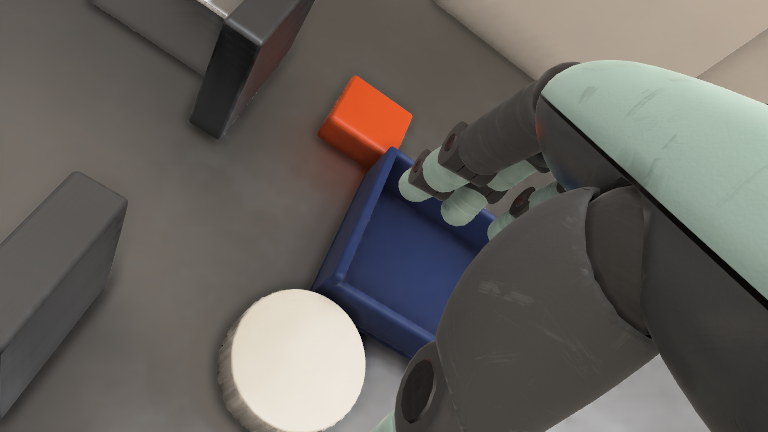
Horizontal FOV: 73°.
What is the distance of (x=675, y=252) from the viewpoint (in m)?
0.062

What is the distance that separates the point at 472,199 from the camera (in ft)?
0.658

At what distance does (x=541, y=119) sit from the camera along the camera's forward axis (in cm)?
10.7

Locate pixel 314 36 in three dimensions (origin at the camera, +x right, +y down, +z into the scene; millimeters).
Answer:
(-51, -131, 380)

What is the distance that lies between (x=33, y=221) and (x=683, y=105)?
17.2 centimetres

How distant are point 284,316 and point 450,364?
0.167 meters

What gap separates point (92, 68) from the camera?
280 mm

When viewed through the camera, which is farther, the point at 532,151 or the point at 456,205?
the point at 456,205

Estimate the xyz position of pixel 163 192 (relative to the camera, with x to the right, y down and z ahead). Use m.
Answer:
(-0.114, -0.012, 0.268)

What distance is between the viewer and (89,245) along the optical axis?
0.536 ft

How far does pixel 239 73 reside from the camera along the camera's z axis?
0.837 ft

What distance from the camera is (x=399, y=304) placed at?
0.304m

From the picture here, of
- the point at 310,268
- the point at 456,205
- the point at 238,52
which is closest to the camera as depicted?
the point at 456,205

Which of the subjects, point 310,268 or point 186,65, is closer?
point 310,268

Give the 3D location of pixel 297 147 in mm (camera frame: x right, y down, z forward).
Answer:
(-54, -43, 326)

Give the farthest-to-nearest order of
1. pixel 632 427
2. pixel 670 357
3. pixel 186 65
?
pixel 632 427 > pixel 186 65 > pixel 670 357

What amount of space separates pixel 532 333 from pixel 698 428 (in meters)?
0.412

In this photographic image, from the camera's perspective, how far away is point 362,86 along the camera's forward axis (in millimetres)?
348

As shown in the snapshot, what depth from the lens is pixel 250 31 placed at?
0.239m

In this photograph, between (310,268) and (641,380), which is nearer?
(310,268)

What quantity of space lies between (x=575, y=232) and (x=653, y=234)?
0.035ft

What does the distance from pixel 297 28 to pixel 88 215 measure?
20.3cm

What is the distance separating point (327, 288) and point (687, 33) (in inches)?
15.09
